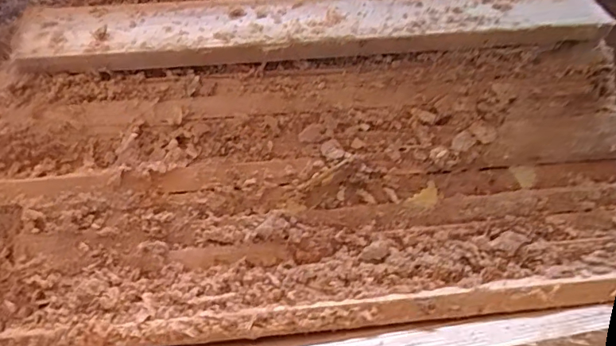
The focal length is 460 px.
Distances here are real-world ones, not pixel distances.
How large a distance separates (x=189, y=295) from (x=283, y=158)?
12.6 centimetres

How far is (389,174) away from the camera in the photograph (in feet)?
1.224

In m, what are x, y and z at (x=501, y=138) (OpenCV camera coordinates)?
(0.162, -0.029, 0.391)

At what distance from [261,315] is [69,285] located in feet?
0.461

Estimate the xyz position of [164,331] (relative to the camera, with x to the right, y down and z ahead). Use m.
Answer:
(-0.098, 0.108, 0.311)

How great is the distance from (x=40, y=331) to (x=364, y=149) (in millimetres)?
271

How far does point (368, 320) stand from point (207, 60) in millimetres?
238

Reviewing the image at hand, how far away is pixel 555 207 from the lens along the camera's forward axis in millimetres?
391

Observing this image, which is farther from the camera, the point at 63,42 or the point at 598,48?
the point at 598,48

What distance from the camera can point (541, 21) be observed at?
0.405m

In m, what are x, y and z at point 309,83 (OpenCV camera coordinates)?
(0.001, -0.075, 0.386)

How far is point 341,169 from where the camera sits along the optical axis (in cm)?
36.6

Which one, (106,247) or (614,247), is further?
(614,247)

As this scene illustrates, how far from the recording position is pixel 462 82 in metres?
0.406

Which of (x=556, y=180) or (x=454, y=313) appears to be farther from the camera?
(x=556, y=180)

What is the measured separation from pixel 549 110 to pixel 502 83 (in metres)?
0.048

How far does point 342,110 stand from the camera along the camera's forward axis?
387 mm

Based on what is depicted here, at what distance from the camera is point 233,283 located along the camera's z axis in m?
0.337

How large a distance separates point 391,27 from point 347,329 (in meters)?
0.244

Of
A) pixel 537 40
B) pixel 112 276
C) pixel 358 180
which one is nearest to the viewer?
pixel 112 276

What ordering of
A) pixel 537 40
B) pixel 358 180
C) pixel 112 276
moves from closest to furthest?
1. pixel 112 276
2. pixel 358 180
3. pixel 537 40

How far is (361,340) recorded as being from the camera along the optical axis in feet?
1.063

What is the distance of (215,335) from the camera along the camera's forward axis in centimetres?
31.5
